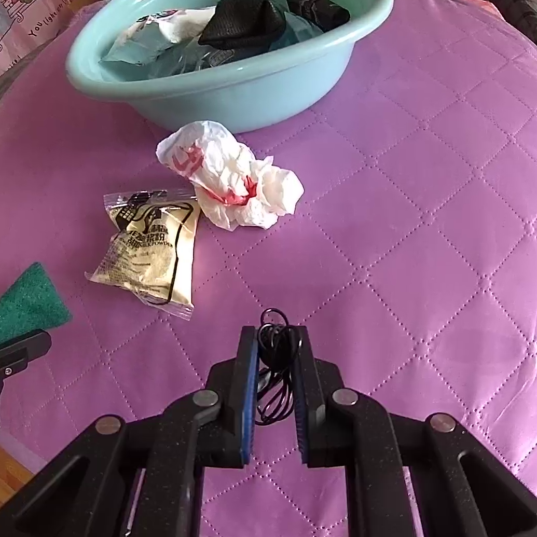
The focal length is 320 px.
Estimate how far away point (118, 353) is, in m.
0.199
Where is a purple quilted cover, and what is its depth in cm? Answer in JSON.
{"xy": [435, 231], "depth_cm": 19.0}
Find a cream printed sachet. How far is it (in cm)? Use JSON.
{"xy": [150, 257], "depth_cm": 19.4}
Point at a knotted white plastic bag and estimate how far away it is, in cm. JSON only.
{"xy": [227, 183], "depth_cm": 18.2}
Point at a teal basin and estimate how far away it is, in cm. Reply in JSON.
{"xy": [227, 96], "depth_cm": 17.7}
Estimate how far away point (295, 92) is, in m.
0.197
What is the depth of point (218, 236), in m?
0.218
